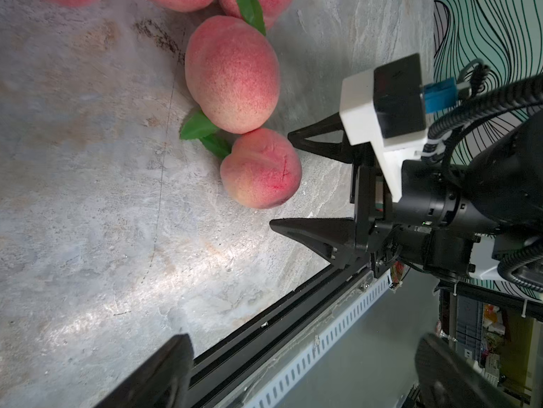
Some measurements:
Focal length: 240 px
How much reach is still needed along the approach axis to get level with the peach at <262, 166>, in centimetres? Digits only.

13.5

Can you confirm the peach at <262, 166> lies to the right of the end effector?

no

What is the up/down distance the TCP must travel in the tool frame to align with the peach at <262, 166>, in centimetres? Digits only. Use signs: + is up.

2.7

